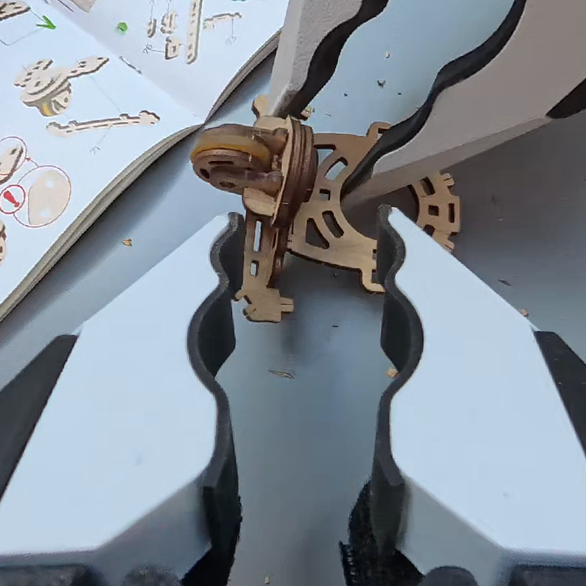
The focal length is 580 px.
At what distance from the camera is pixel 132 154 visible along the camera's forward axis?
19.3 centimetres

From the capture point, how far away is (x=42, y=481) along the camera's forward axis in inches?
2.89

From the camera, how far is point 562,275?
168 millimetres

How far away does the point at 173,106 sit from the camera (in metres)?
0.209

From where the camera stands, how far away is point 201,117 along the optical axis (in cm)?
20.6
